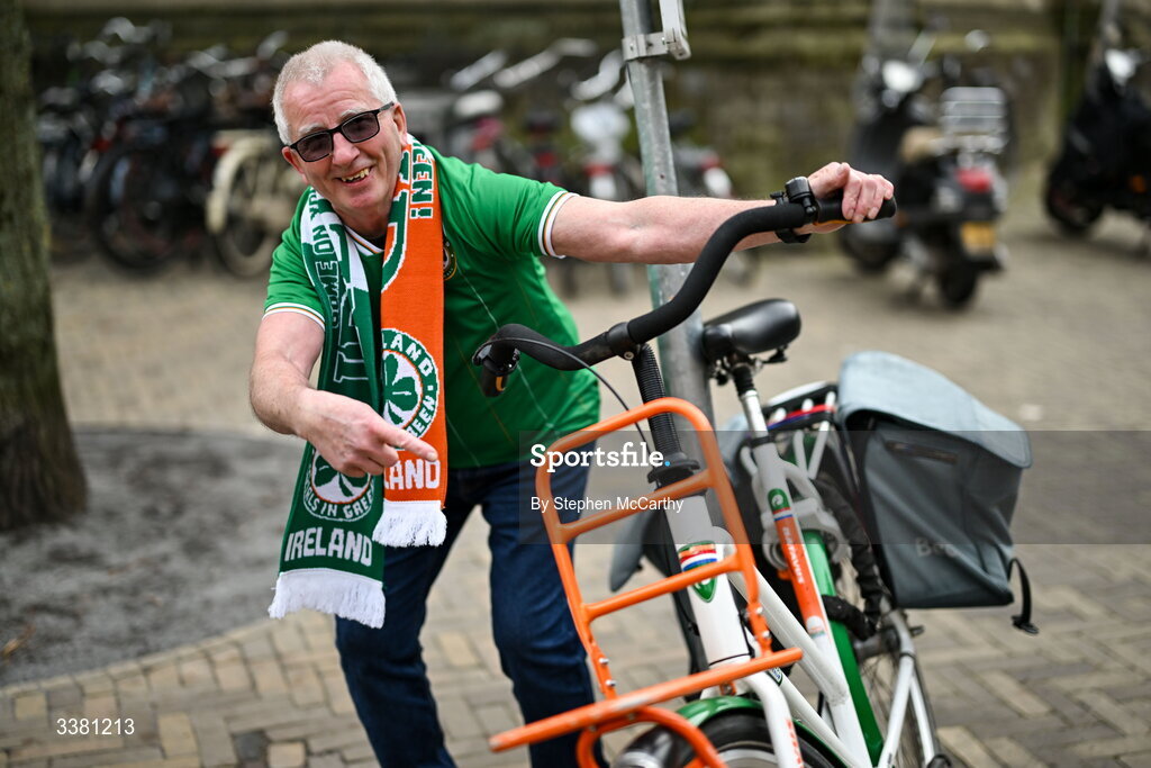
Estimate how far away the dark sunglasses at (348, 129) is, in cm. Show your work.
Opposite edges: (288, 148), (394, 104)
Real span ≈ 16.8 cm
Span in the image = √((394 − 288)² + (148 − 104)²) = 115 px
Focal length ≈ 1600 px
Distance from the camera = focal length × real span ÷ span in the image = 1600 × 16.8 ÷ 115 = 233.7 cm
